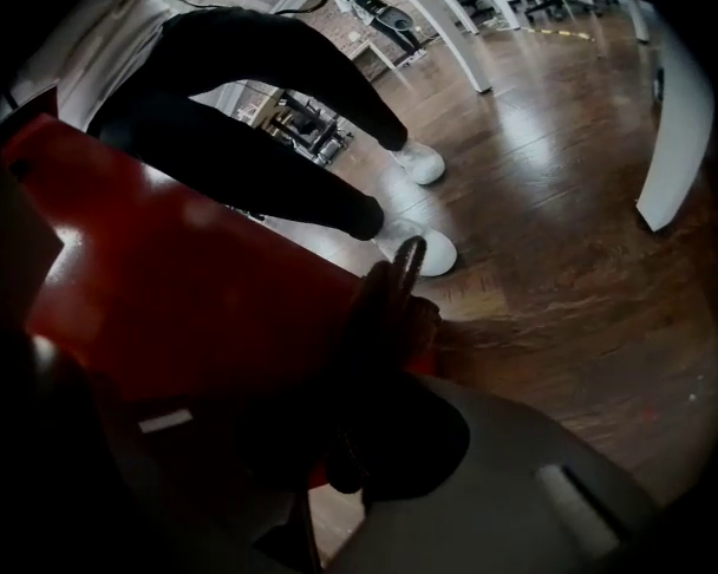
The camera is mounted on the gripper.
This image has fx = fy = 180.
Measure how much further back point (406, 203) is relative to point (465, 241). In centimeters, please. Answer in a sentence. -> The extra depth of point (406, 203) over point (465, 241) is 16.5 centimeters.
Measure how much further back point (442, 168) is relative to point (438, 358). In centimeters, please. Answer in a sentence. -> The extra depth of point (442, 168) over point (438, 358) is 10.5 centimeters.
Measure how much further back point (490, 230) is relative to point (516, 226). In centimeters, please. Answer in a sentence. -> The extra depth of point (490, 230) over point (516, 226) is 3.5 centimeters.
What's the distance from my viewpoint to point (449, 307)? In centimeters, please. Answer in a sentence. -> The depth of point (449, 307) is 26.9 centimeters.
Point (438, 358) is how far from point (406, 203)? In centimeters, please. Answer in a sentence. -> The Euclidean distance from point (406, 203) to point (438, 358) measures 38.9 centimeters.
